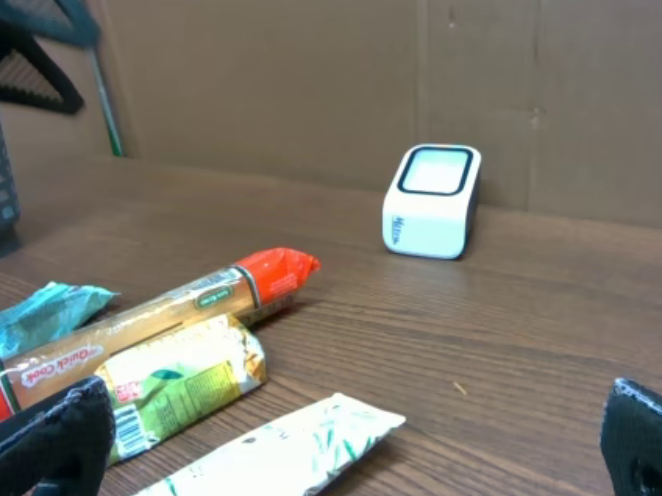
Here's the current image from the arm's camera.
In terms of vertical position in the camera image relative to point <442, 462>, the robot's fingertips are further up.
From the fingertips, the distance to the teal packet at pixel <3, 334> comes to 428 millimeters.
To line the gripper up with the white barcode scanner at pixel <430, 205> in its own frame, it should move 74 millimeters to the right and 130 millimeters down.
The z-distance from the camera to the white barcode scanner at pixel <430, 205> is 520 millimeters.
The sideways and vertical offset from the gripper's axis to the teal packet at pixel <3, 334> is 287 millimeters to the left and 183 millimeters down.
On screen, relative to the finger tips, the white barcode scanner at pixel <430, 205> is higher.
